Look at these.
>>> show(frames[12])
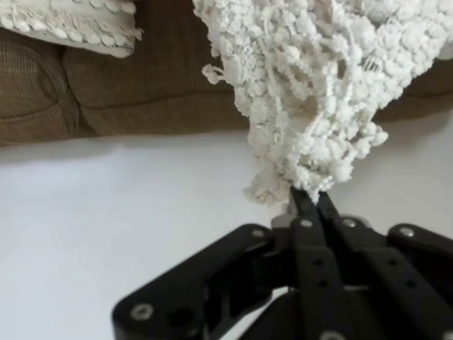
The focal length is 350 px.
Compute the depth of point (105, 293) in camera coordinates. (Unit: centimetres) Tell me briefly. About 61.4 centimetres from the camera.
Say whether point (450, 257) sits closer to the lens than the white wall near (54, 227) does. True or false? True.
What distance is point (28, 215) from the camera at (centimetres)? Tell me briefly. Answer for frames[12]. Roughly 66.6 centimetres.
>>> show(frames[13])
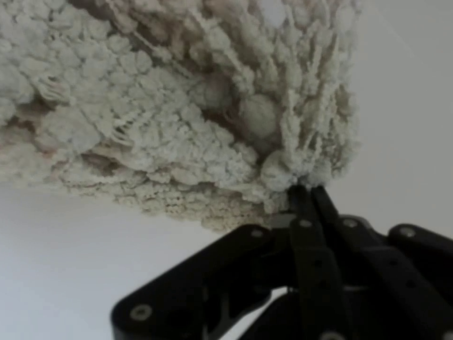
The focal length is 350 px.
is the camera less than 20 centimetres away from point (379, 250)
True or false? True.
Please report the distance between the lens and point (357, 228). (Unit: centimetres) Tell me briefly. About 12.2 centimetres.
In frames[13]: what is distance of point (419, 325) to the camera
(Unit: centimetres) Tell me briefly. Its depth is about 7.1 centimetres.
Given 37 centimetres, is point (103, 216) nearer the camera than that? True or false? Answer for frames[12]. False.
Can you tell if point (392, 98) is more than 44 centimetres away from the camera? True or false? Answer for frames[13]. True.
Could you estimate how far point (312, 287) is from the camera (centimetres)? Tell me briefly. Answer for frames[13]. 8.6 centimetres or so.
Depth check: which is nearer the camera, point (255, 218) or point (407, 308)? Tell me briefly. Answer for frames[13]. The nearer one is point (407, 308).
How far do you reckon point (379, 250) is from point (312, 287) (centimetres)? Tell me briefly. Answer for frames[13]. Straight line: 2.9 centimetres.
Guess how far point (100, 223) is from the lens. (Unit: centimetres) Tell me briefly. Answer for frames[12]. That's 65.9 centimetres.
